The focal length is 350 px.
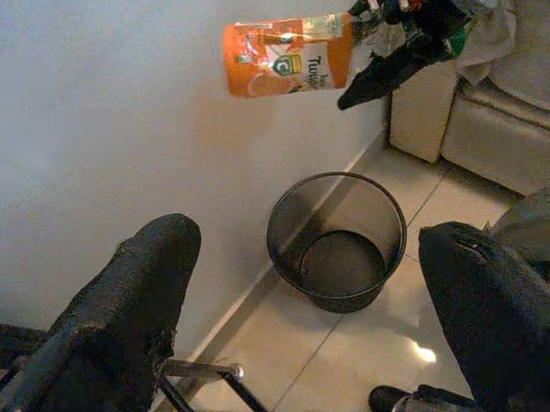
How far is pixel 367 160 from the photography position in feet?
3.08

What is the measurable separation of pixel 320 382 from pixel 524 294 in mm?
812

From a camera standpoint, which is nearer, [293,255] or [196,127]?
[196,127]

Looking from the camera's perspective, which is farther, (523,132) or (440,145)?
(440,145)

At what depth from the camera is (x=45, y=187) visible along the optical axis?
31.5 cm

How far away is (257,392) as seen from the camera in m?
0.80

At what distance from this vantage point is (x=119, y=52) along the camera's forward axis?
30.7 centimetres

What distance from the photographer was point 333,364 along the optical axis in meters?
0.80

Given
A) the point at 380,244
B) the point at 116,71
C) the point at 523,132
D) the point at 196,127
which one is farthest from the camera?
the point at 380,244

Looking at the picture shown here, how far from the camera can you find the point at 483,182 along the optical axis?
0.91 metres

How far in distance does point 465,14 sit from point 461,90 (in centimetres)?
56.2

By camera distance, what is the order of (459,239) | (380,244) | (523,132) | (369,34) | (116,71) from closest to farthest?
(459,239) < (369,34) < (116,71) < (523,132) < (380,244)

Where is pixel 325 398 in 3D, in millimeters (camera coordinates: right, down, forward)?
(100, 418, 769)

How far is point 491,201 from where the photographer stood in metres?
0.88

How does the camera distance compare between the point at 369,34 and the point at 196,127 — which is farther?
the point at 196,127

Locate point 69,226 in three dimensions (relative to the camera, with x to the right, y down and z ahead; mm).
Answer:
(-214, 17, 352)

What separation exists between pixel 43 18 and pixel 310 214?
2.093ft

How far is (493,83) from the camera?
665 millimetres

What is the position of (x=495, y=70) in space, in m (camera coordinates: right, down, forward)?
(0.389, -0.251, 0.626)

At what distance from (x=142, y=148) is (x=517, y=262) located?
37.2 centimetres

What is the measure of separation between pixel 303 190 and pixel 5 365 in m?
0.54

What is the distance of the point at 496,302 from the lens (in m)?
0.07
